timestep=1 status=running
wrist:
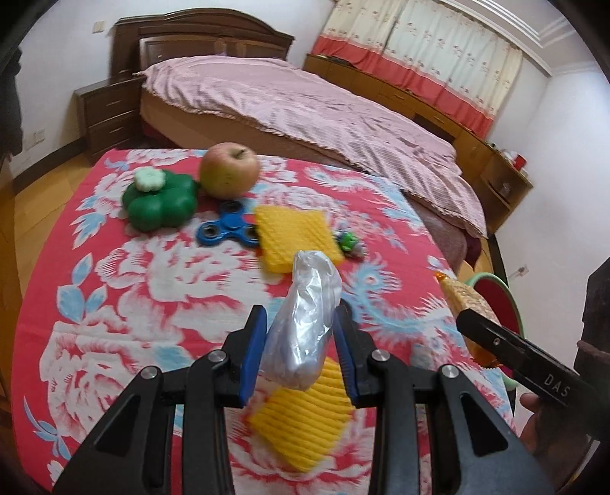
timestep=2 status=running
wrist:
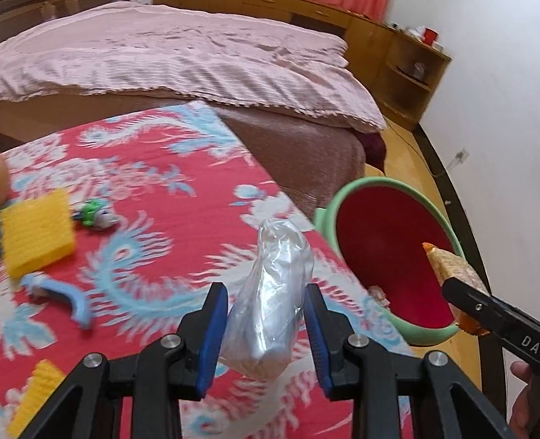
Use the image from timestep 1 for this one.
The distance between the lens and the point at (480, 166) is 198.6 centimetres.
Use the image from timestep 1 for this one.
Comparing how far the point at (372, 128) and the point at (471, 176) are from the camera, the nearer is the point at (372, 128).
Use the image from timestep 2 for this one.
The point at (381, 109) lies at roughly 217.9 centimetres from the camera.
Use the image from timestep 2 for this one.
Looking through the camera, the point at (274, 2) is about 215.1 centimetres away.
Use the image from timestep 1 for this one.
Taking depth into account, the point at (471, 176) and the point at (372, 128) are 199.6 centimetres apart.
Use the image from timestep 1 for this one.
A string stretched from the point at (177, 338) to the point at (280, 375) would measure 10.3 centimetres.
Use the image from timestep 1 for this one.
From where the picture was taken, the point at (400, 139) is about 102.3 centimetres away.
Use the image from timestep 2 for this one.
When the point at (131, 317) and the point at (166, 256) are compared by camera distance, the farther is the point at (166, 256).
